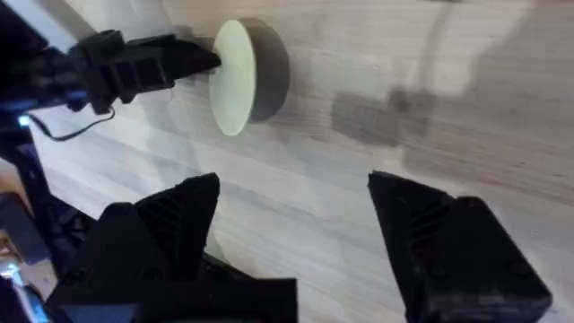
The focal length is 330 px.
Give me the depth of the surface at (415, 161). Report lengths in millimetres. Roughly 293 millimetres.
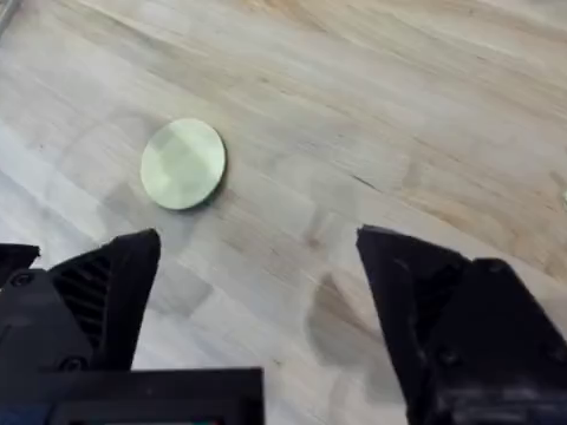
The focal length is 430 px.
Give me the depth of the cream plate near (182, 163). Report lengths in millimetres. Roughly 526 millimetres.
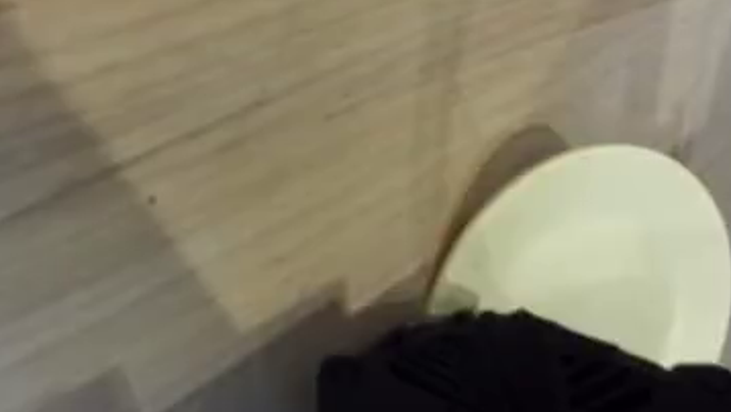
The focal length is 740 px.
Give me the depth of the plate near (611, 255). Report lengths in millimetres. Roughly 217 millimetres.
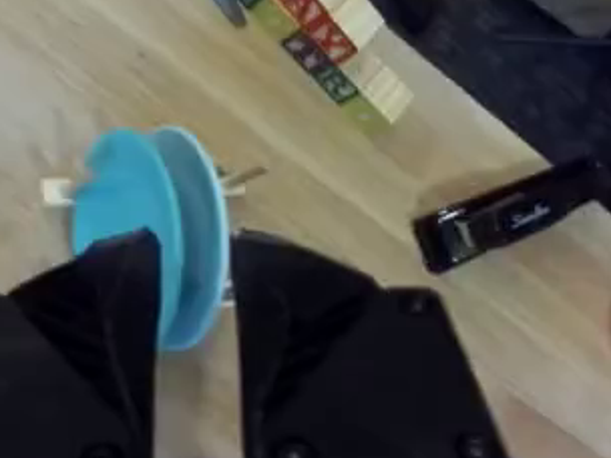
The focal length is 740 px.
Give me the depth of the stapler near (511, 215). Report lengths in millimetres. Roughly 503 millimetres.
